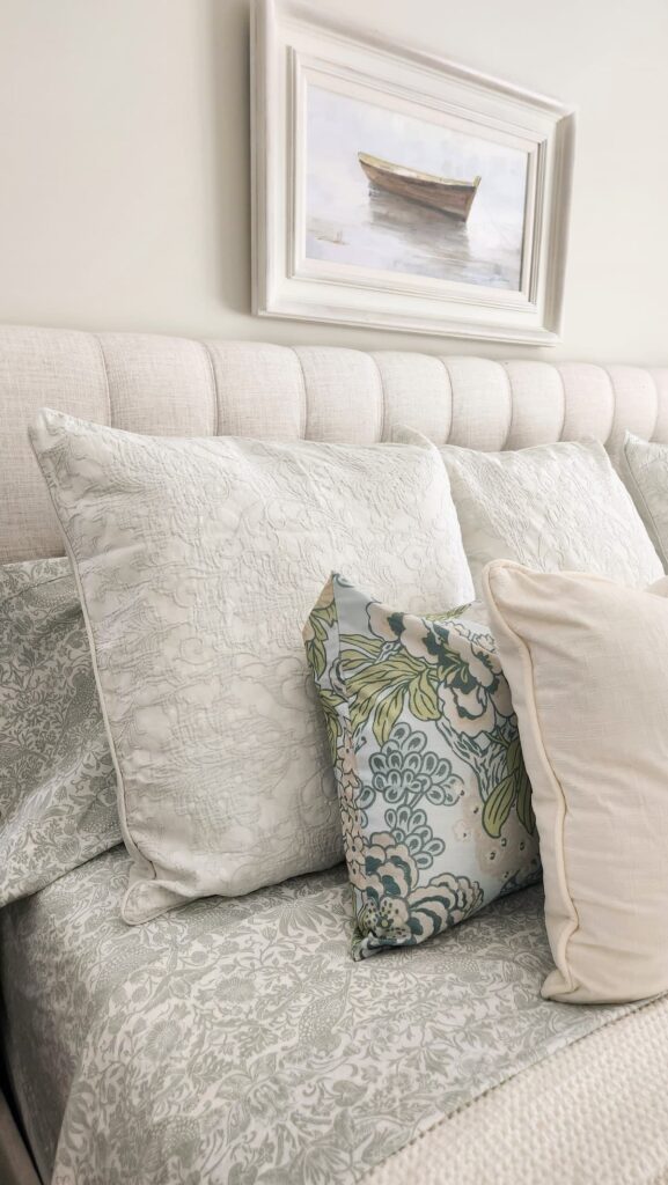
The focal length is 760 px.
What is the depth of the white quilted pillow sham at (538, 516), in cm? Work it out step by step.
Opposite edges: (440, 451), (661, 576)
Physical span ≈ 38.7 cm
Span in the image = √((661 − 440)² + (576 − 451)²) = 254 px
Depth = focal length × physical span / span in the image = 760 × 38.7 / 254 = 115.8 cm
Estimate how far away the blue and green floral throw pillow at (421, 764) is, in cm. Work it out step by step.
Opposite edges: (335, 573), (393, 948)
Physical span ≈ 35.9 cm
Span in the image = √((393 − 335)² + (948 − 573)²) = 379 px
Depth = focal length × physical span / span in the image = 760 × 35.9 / 379 = 72.0 cm
